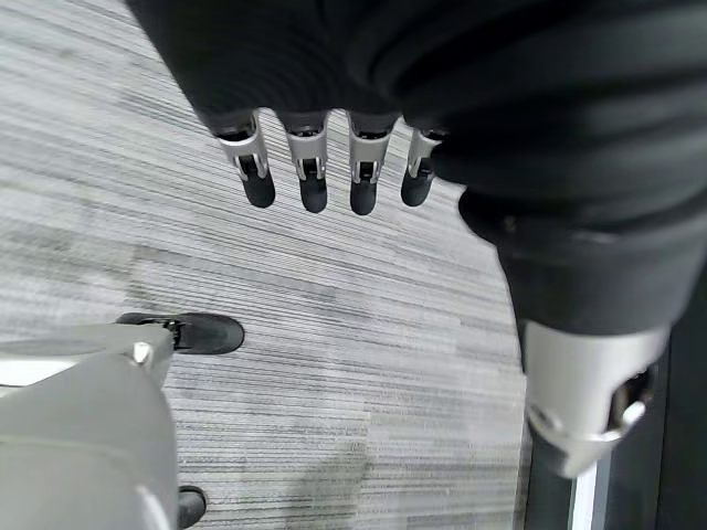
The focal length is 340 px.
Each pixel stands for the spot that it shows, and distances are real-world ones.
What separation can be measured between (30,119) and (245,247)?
345 mm

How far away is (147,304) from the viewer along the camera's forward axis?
1.796 feet

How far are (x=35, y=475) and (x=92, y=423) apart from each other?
0.032 metres

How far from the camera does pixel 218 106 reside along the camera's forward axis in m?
0.086

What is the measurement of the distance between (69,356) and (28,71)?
0.558m

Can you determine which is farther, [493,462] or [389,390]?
[493,462]

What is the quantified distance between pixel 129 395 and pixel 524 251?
198mm

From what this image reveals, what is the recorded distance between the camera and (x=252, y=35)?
0.065m

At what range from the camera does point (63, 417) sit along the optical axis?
136mm

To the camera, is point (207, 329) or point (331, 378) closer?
point (207, 329)

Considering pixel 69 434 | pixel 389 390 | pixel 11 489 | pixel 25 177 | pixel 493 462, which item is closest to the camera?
pixel 11 489

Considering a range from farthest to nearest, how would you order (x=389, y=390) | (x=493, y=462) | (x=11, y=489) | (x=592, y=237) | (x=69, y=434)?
(x=493, y=462) → (x=389, y=390) → (x=69, y=434) → (x=11, y=489) → (x=592, y=237)

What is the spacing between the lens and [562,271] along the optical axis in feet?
0.178

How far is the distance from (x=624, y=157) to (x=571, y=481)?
893mm

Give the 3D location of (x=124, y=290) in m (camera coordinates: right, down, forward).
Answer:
(-0.363, 0.008, 0.536)

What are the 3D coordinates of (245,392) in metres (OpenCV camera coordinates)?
(-0.198, 0.185, 0.600)

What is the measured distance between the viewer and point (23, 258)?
0.491 meters

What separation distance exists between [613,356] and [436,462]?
0.787 metres

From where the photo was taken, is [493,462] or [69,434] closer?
[69,434]

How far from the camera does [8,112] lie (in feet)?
1.606

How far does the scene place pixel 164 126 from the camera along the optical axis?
1.856 ft

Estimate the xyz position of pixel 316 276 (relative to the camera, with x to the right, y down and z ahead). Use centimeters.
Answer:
(-8.4, -1.7, 65.7)

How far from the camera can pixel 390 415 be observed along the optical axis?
708 mm
